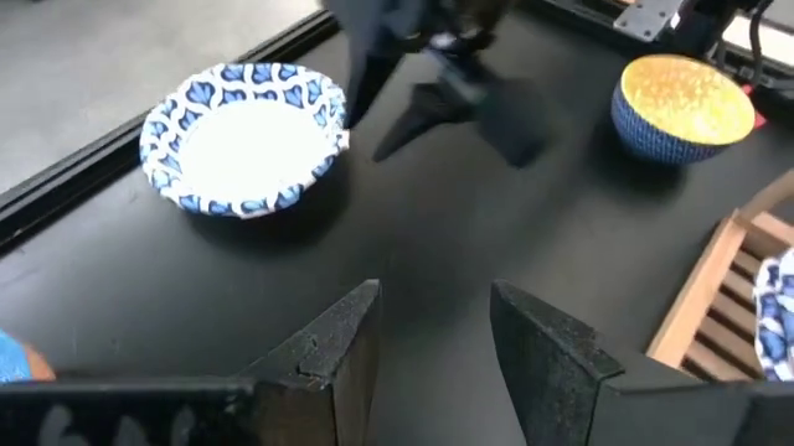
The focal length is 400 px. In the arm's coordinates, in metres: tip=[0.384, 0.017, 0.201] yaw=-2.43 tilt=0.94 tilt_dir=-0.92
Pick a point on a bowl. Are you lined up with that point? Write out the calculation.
Bowl: at (243, 134)
Going straight down, the gripper lands at: (394, 414)
Error right in the picture ≈ -0.153 m
Error up in the picture ≈ 0.252 m
Picture right, in the arm's axes = (cos(yaw), sin(yaw)) = (cos(-2.43), sin(-2.43)) = (-0.757, -0.653)
Picture up, in the arm's axes = (-sin(yaw), cos(yaw)) = (0.653, -0.757)
Move = error right × picture right + error up × picture up = -0.153 × (-0.757, -0.653) + 0.252 × (0.653, -0.757) = (0.280, -0.091) m
Target = tip + move = (0.384, 0.017) + (0.280, -0.091) = (0.664, -0.074) m
Distance to move = √(0.280² + (-0.091)²) = 0.294 m
Lined up (within 0.02 m)? 0.294 ≥ 0.02, so no
